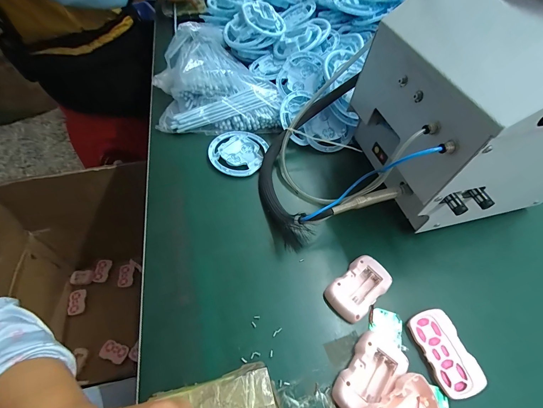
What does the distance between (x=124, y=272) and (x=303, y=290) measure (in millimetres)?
904

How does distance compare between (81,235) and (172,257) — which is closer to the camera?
(172,257)

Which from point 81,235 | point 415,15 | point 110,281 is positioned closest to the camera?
point 415,15

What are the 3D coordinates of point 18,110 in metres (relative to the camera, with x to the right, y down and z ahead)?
(-1.218, -0.449, 1.292)

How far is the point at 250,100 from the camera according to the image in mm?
512

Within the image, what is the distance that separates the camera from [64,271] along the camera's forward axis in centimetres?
97.1

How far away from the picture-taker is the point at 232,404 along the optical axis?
10.02 inches

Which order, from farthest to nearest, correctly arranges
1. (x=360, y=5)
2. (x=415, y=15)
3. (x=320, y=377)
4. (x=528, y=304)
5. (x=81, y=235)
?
(x=81, y=235) → (x=360, y=5) → (x=528, y=304) → (x=415, y=15) → (x=320, y=377)

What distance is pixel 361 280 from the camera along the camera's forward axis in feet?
1.15

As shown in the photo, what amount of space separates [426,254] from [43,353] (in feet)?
1.54

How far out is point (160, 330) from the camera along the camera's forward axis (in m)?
0.31

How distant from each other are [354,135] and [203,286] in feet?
1.25

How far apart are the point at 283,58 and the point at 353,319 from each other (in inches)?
20.28

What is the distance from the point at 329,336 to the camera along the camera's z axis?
0.32 metres

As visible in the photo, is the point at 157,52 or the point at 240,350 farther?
the point at 157,52

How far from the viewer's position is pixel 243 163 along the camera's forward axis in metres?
0.45

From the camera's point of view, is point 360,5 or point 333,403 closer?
point 333,403

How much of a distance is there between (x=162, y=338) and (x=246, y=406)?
119 mm

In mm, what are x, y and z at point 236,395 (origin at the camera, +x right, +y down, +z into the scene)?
(-34, 184, 259)

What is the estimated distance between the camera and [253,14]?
587mm

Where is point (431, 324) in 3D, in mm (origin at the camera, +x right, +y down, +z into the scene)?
(197, 148, 329)

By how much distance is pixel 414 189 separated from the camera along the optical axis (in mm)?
360

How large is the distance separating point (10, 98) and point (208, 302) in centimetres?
154.8
